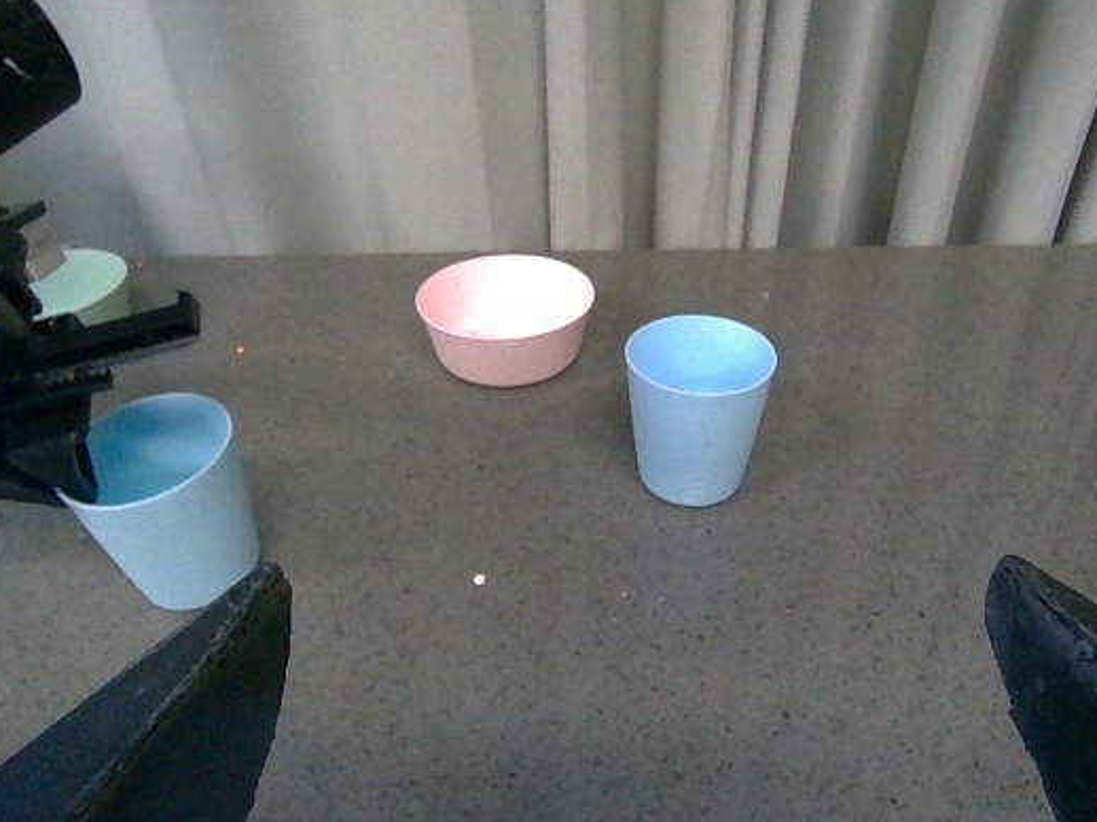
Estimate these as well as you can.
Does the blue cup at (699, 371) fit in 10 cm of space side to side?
yes
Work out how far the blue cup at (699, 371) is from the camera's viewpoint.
I'd estimate 47.8 cm.
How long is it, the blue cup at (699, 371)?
Best guess, 10.5 cm.
